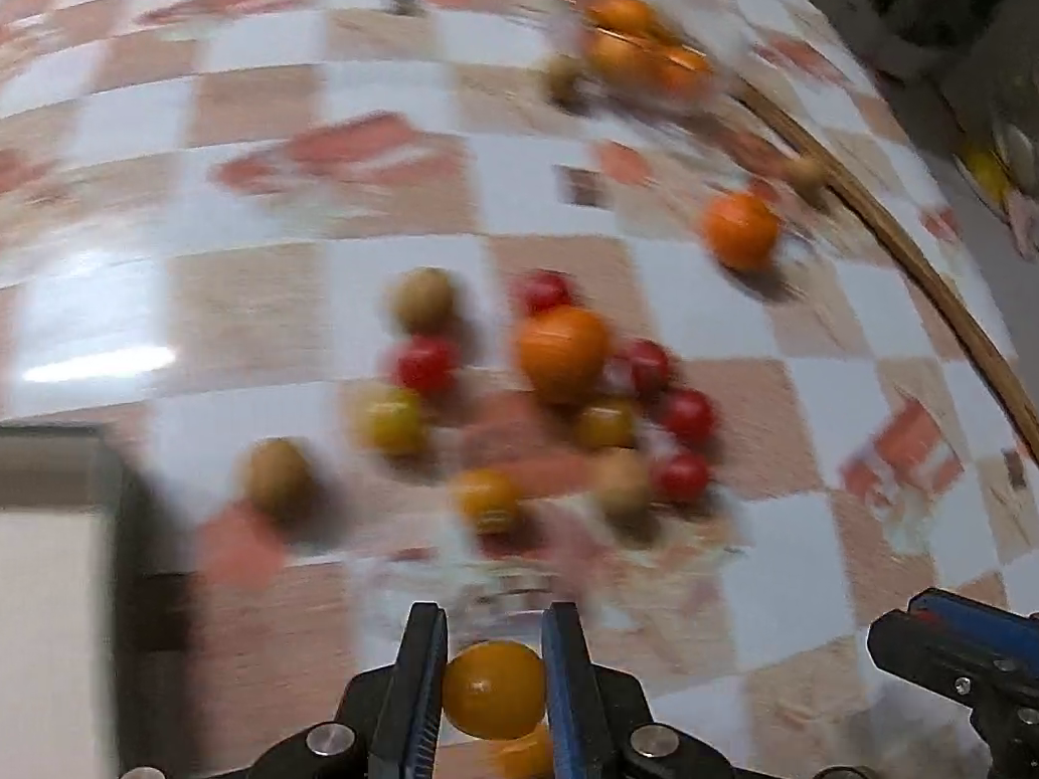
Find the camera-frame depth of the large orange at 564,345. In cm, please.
20.0 cm

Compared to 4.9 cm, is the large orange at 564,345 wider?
no

